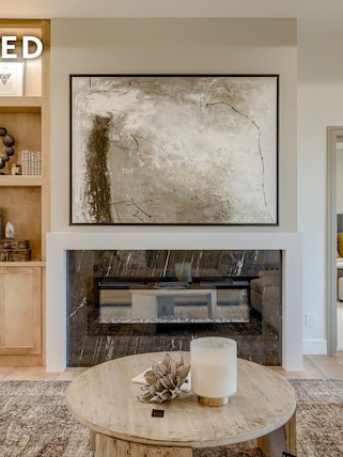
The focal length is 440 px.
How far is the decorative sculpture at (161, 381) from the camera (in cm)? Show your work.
Edge pixels: (142, 374), (189, 374)
Real span: about 20.3 cm
Apparent span = 189 - 142 = 47 px
Depth = focal length * real span / apparent span = 440 * 20.3 / 47 = 190.0 cm
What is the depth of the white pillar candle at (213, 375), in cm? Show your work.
Edge pixels: (213, 336), (213, 406)
Real span: about 28.8 cm
Apparent span = 406 - 336 = 70 px
Depth = focal length * real span / apparent span = 440 * 28.8 / 70 = 181.0 cm
